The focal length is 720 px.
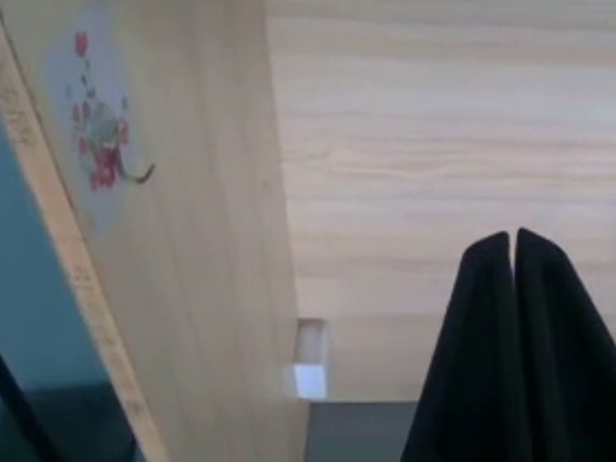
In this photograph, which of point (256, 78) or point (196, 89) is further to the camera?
point (256, 78)

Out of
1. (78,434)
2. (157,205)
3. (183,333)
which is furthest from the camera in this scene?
(78,434)

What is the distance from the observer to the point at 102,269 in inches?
13.30

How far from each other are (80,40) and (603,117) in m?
0.621

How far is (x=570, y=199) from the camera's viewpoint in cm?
86.2

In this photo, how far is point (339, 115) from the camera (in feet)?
2.644

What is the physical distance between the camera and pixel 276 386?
2.677 feet

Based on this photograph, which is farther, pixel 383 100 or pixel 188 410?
pixel 383 100

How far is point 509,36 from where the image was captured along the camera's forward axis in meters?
0.733

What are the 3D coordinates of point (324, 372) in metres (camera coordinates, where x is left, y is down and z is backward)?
(-0.022, 0.185, -0.962)

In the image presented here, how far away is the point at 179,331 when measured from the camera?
452mm

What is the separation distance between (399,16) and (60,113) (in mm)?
493

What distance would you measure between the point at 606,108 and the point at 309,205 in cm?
35.4

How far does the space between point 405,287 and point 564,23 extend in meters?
0.397

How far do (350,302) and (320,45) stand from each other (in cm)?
36.7

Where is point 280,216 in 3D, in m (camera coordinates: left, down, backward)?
(0.028, -0.013, -0.852)

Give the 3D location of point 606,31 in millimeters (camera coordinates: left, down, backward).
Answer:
(-298, -201, -721)

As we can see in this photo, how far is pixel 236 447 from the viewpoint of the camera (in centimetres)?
60.9

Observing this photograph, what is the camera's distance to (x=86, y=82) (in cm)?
32.7

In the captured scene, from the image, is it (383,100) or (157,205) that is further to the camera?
(383,100)

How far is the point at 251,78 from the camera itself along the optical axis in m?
0.682

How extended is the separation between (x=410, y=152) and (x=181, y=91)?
41.2 centimetres

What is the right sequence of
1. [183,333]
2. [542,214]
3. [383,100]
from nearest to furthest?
[183,333] < [383,100] < [542,214]
